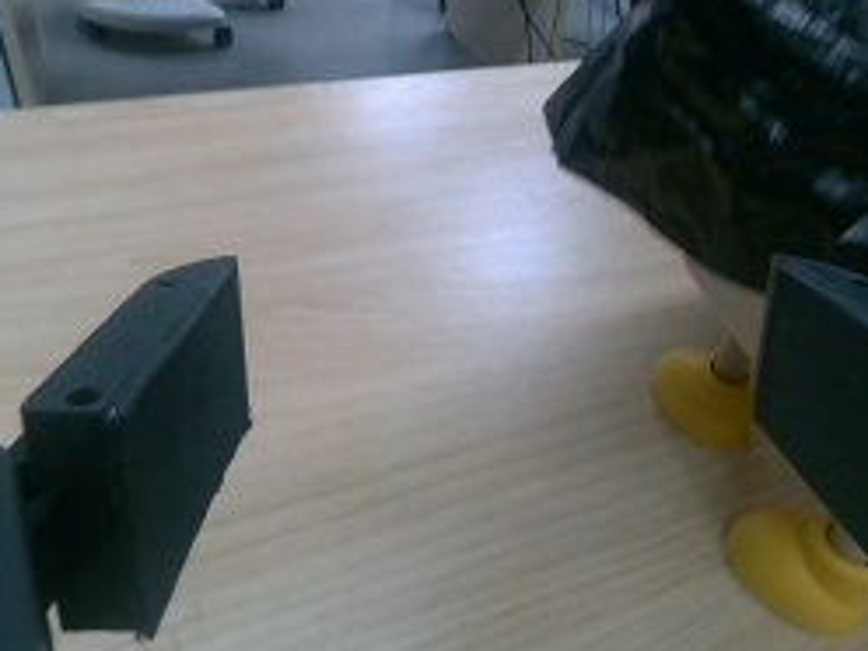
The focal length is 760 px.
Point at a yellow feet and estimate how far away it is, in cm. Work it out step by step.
Position in the image: (817, 586)
Edges: (765, 603), (827, 541)
Size in pixels = √((827 − 765)² + (603 − 541)²) = 88 px
Real size ≈ 2.9 cm
Distance = focal length × real size ÷ size in pixels = 760 × 2.9 ÷ 88 = 25.0 cm
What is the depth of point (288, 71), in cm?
195.0
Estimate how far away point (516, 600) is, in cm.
24.7
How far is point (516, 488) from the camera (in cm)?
28.3
